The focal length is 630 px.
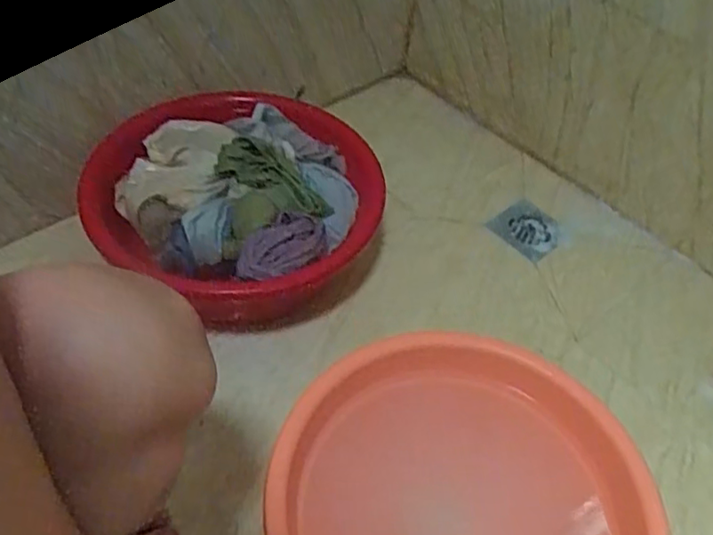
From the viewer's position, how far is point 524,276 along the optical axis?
903 mm

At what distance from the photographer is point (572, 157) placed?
3.457ft

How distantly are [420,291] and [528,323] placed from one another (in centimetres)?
15.1

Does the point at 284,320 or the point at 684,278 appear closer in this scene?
the point at 284,320

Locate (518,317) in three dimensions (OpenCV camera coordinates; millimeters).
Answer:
(222, 69, 855)

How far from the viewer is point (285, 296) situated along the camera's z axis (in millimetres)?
720

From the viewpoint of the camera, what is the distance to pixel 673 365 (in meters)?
0.820

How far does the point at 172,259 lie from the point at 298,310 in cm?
16.9

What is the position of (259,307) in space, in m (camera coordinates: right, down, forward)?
(-0.115, 0.047, 0.737)

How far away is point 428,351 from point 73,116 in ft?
1.753

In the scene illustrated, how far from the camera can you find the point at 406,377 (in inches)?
26.12

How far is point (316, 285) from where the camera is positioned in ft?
2.412

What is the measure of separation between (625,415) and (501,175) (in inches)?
18.87

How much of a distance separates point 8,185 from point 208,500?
487 mm

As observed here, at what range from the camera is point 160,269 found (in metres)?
0.793

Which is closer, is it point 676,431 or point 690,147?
point 676,431

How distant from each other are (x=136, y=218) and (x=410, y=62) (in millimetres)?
633

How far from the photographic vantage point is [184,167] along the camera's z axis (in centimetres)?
82.6

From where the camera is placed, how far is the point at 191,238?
75.1 cm

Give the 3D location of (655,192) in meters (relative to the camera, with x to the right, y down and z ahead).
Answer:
(0.482, -0.121, 1.007)

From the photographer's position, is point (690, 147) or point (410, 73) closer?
point (690, 147)

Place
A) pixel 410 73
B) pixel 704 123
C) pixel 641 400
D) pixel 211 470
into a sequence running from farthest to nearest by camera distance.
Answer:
pixel 410 73 > pixel 704 123 > pixel 641 400 > pixel 211 470

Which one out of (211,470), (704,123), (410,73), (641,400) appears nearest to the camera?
(211,470)
